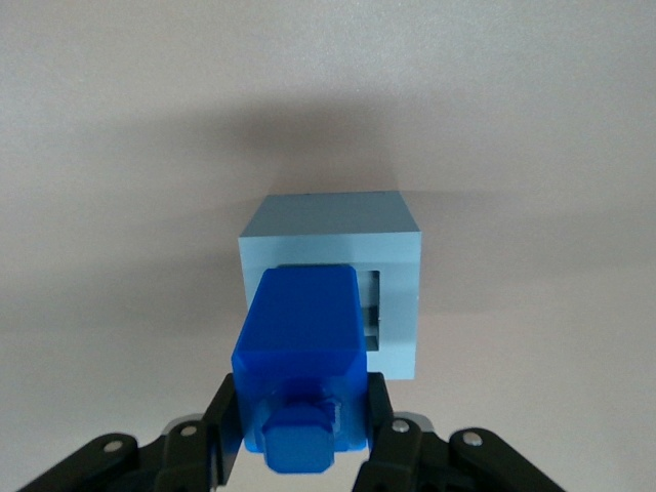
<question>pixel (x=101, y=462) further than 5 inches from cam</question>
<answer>No</answer>
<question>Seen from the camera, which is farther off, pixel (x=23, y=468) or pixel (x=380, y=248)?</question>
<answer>Pixel (x=23, y=468)</answer>
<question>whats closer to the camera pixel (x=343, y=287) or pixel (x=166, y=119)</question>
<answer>Pixel (x=343, y=287)</answer>
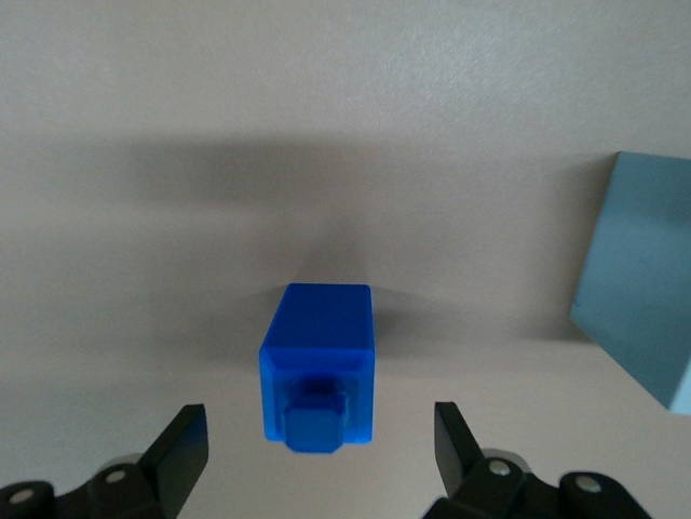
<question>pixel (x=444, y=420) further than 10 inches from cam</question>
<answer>No</answer>
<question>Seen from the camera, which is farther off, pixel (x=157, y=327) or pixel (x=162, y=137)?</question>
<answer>Pixel (x=157, y=327)</answer>
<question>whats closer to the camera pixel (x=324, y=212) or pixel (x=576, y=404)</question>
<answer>Pixel (x=324, y=212)</answer>
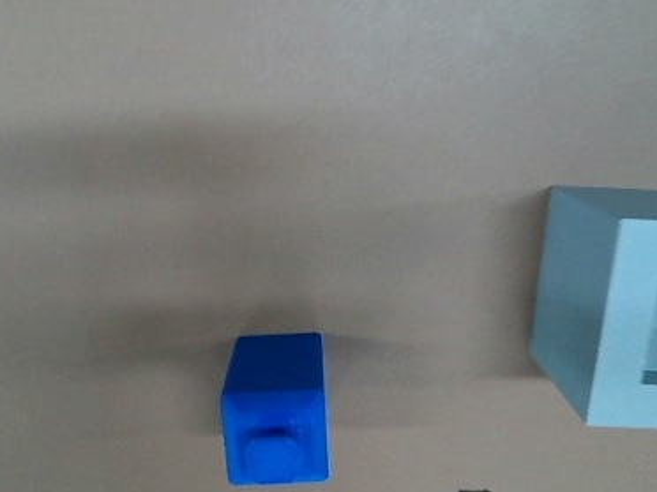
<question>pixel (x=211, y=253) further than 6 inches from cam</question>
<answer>Yes</answer>
